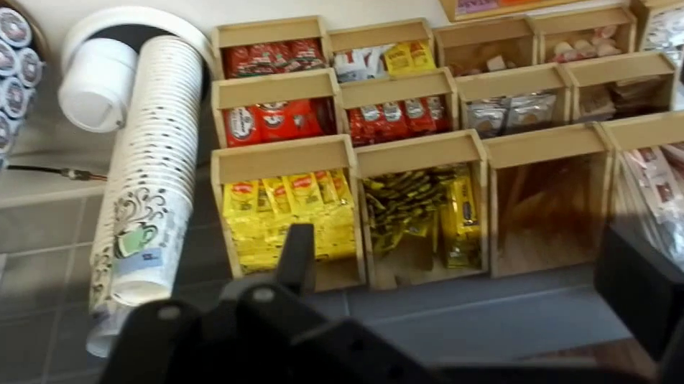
farther from lens, the spot at <476, 253> or the spot at <459, 39> - the spot at <459, 39>
sensor-to-spot at <39, 321> distance - 74.5 centimeters
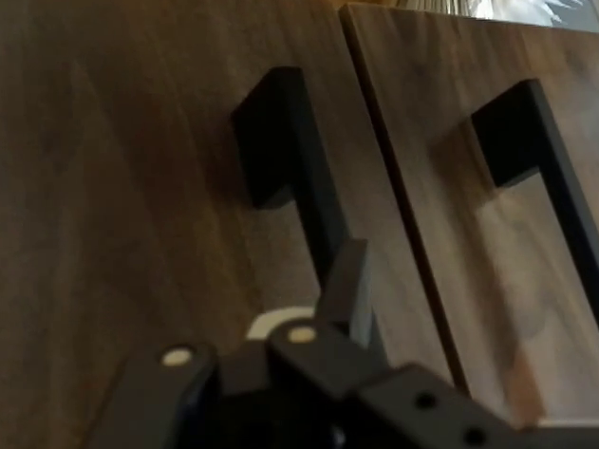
farther from lens, the spot at <524, 256> or the spot at <360, 305> - the spot at <524, 256>
sensor-to-spot at <483, 96> distance - 28.5 centimeters
